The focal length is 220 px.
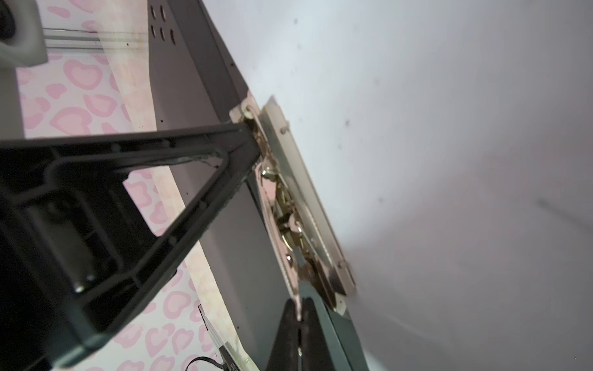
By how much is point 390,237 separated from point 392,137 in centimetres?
2.7

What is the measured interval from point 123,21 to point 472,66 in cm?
36.0

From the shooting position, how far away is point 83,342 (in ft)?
0.217

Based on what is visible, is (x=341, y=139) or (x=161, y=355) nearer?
(x=341, y=139)

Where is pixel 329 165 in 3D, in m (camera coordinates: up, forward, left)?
(0.006, 0.066, -0.010)

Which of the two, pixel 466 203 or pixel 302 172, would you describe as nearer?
pixel 466 203

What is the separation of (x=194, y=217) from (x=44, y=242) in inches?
1.58

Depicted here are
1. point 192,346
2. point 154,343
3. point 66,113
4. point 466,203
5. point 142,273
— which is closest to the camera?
point 466,203

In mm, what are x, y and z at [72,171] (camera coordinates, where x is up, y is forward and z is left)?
(4, 73, 74)

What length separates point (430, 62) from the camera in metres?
0.039

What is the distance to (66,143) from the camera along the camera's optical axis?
0.232 feet

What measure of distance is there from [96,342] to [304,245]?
7.3 centimetres

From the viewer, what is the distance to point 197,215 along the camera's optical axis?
85 mm

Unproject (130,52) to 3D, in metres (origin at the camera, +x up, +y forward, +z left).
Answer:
(0.157, 0.280, 0.209)

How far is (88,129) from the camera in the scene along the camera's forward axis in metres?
0.565

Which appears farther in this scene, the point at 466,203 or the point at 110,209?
the point at 110,209

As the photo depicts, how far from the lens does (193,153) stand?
87 millimetres

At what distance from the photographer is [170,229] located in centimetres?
8.0

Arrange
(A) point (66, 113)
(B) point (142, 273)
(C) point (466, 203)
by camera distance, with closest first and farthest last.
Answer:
1. (C) point (466, 203)
2. (B) point (142, 273)
3. (A) point (66, 113)

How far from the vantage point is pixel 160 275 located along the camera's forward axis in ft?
0.248

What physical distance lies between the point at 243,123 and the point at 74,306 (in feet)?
0.254

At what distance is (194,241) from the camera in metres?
0.085

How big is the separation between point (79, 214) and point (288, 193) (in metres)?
0.072
